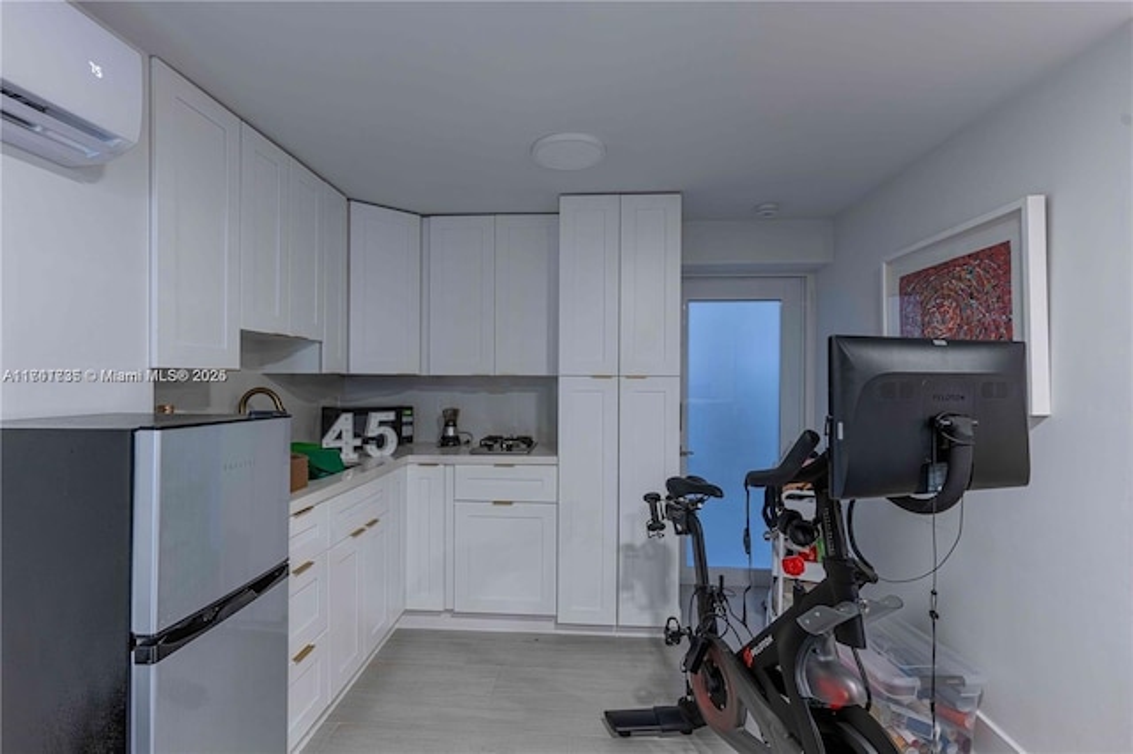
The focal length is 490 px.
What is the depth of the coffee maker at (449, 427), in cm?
319.7
